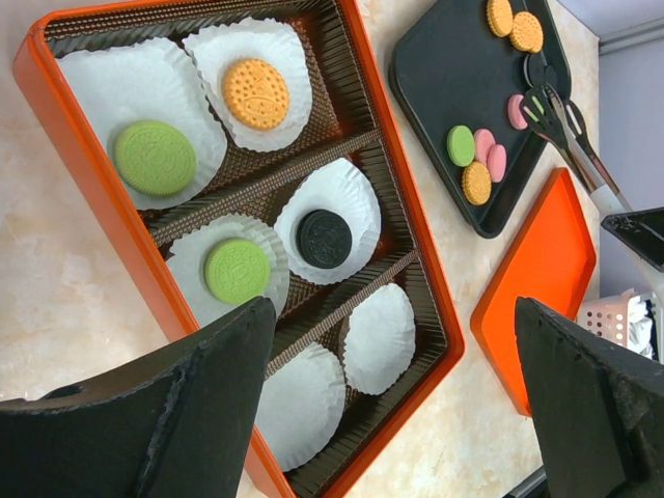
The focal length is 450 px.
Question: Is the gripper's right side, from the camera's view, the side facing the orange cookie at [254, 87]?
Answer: no

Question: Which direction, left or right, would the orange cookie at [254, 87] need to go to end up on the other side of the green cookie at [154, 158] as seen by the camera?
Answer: left

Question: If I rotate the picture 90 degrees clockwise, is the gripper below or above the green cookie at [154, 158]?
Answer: below

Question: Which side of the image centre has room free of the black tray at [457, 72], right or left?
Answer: left

